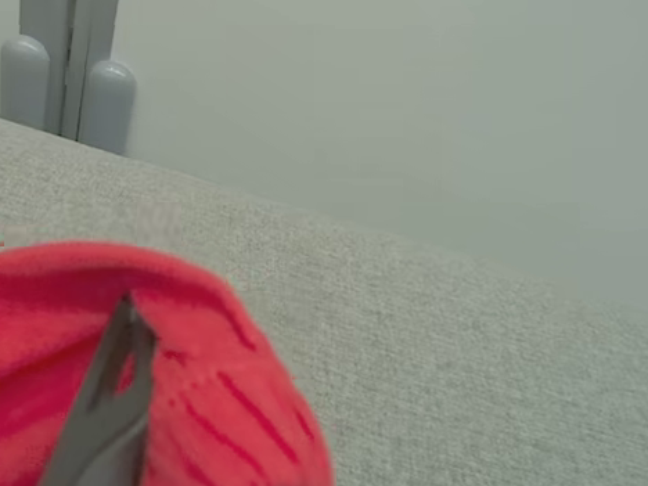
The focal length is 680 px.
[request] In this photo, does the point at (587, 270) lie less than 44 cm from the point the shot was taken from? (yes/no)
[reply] No.
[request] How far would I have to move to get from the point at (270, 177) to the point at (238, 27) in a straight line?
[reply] 13.5 cm.
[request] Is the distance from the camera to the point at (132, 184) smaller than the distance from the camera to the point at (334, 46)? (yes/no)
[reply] Yes.
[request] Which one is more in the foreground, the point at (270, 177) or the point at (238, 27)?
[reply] The point at (238, 27).
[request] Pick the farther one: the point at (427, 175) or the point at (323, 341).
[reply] The point at (427, 175).
